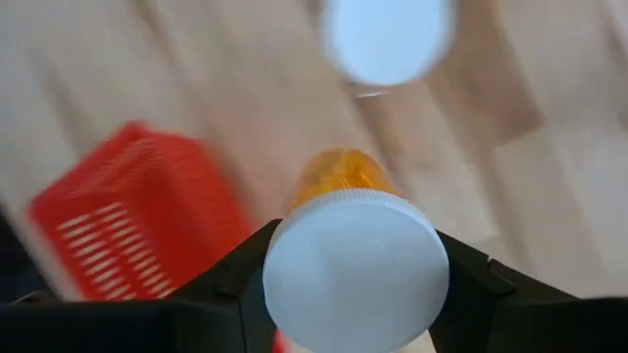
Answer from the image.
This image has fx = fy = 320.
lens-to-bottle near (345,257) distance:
7.2 cm
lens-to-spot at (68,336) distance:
3.6 cm
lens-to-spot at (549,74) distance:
16.4 cm
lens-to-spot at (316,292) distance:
7.4 cm
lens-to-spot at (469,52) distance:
17.1 cm
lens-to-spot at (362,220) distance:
6.9 cm
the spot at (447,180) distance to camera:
18.7 cm
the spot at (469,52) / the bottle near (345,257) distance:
15.2 cm
